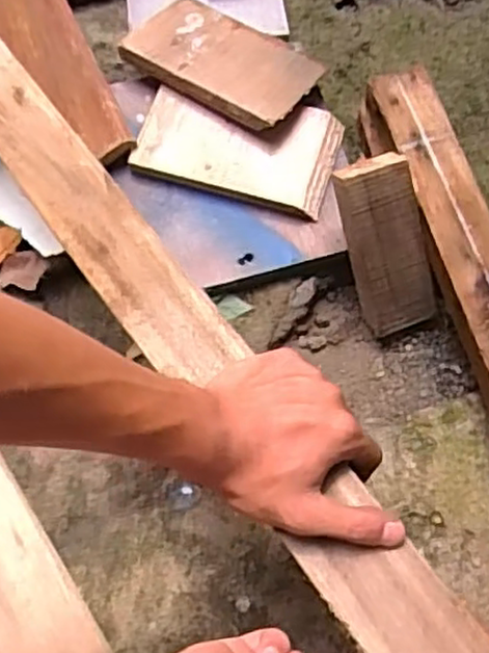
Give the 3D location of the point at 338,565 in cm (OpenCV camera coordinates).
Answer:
(5.5, 13.8, 42.1)

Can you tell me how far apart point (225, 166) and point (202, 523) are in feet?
1.076

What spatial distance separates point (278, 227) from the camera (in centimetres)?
70.0

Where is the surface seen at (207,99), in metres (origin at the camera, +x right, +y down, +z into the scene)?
(-0.035, -0.221, 0.728)

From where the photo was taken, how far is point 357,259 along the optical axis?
669 millimetres

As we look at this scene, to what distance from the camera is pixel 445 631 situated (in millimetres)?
399

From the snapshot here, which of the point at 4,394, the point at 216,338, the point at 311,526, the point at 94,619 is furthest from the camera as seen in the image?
the point at 94,619

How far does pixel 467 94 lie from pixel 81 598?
2.043 feet

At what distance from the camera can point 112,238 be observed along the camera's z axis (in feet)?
1.749

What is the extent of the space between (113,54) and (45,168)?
1.062 feet

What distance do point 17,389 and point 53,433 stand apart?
40 millimetres

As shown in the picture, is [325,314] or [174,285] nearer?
[174,285]

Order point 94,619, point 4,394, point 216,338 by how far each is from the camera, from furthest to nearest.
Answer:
point 94,619 → point 216,338 → point 4,394

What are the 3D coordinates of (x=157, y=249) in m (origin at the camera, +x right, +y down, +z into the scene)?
(-0.060, -0.054, 0.524)

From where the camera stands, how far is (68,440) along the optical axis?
0.338 meters

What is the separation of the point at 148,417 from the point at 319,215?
1.322ft

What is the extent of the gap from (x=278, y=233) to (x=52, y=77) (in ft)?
0.958

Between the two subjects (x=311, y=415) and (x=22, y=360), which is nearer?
(x=22, y=360)

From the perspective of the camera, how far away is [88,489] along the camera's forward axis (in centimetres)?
64.8

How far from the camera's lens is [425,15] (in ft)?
2.718

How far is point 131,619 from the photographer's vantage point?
60.1 cm

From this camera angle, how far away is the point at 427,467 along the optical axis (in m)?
0.620

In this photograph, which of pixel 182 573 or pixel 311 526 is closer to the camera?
pixel 311 526
